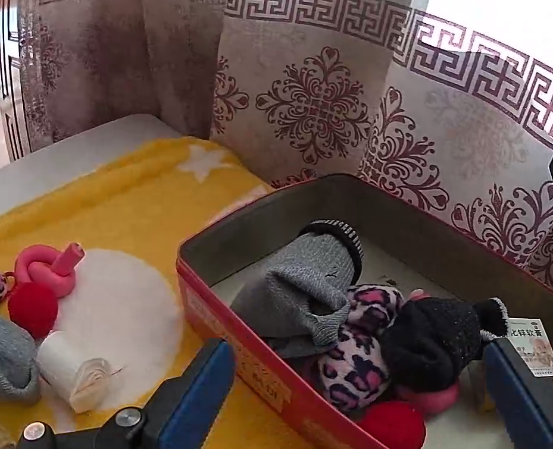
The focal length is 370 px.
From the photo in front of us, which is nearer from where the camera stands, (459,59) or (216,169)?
(459,59)

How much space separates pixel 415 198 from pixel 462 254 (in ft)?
0.221

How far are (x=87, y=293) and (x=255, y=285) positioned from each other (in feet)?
0.512

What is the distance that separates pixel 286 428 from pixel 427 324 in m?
0.102

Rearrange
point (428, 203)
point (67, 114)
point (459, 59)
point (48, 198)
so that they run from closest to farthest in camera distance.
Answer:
point (459, 59) < point (428, 203) < point (48, 198) < point (67, 114)

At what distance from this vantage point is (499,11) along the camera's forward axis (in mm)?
190

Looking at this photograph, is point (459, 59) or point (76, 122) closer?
point (459, 59)

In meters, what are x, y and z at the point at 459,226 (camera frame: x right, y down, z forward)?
(0.149, 0.001, 0.273)

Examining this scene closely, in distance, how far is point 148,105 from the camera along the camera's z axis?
538 mm

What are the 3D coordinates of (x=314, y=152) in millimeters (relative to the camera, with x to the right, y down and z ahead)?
(45, -89, 446)

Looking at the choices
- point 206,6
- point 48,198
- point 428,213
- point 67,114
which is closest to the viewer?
point 428,213

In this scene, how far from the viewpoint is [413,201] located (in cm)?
30.4

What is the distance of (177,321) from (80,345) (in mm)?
77

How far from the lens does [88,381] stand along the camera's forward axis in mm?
177

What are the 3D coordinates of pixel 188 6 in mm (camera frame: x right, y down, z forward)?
(-119, -258, 376)

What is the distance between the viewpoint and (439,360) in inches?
6.36

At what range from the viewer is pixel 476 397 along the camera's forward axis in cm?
19.8

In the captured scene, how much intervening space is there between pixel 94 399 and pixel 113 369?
0.033 metres

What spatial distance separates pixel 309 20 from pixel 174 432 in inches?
15.11

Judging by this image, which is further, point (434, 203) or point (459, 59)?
point (434, 203)

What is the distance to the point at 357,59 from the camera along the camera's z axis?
354 mm

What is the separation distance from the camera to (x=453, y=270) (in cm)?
27.2

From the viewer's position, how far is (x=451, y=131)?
25.7cm
